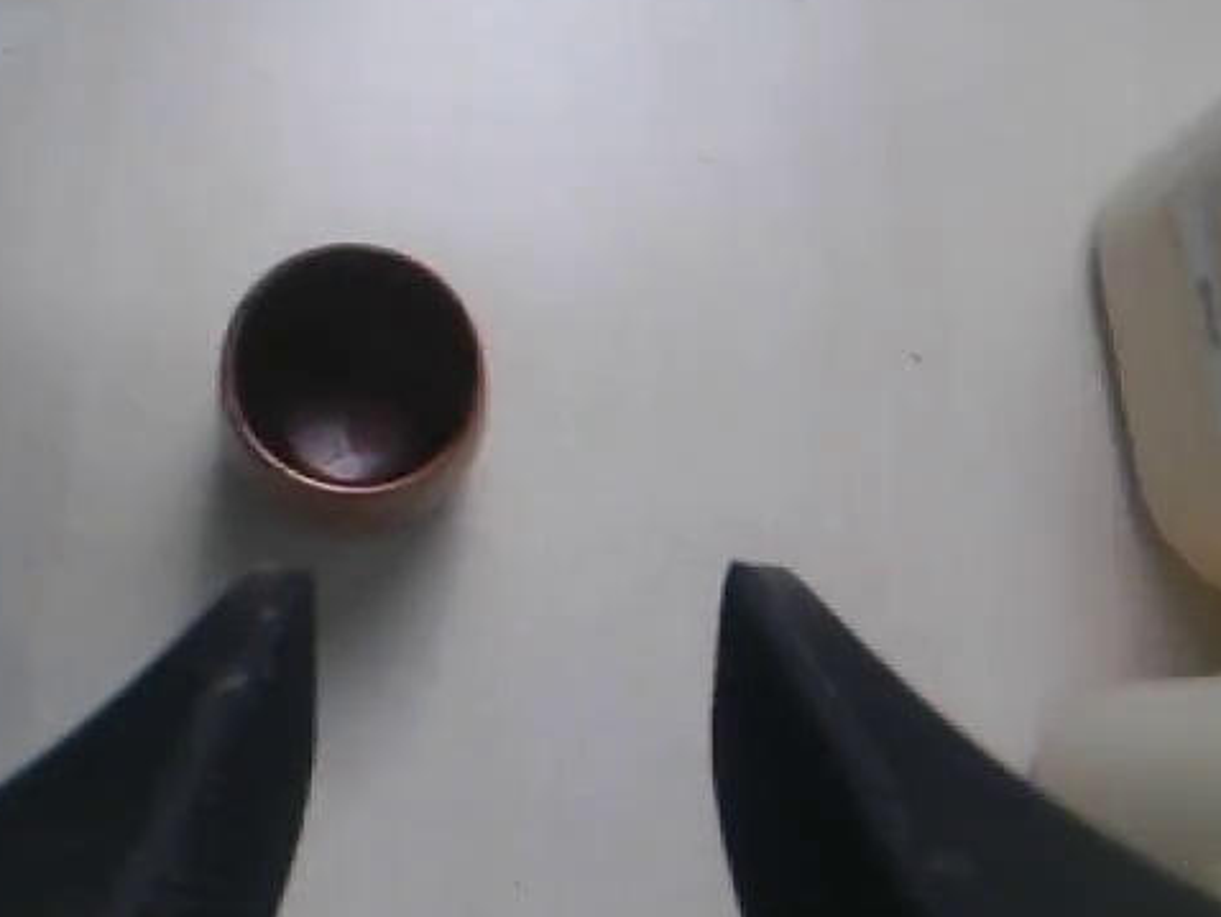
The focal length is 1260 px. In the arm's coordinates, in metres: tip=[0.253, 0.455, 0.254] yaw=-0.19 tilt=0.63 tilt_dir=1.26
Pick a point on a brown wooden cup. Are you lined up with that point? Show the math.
Brown wooden cup: at (356, 376)
Going straight down, the gripper lands at: (428, 656)
Error right in the image ≈ -0.026 m
Error up in the image ≈ 0.082 m
Image right, in the arm's axes = (cos(yaw), sin(yaw)) = (cos(-0.19), sin(-0.19)) = (0.982, -0.189)
Image up, in the arm's axes = (-sin(yaw), cos(yaw)) = (0.189, 0.982)
Move = error right × image right + error up × image up = -0.026 × (0.982, -0.189) + 0.082 × (0.189, 0.982) = (-0.010, 0.085) m
Target = tip + move = (0.253, 0.455) + (-0.010, 0.085) = (0.243, 0.540) m
Distance to move = √((-0.010)² + 0.085²) = 0.086 m
Lined up (within 0.02 m)? 0.086 ≥ 0.02, so no
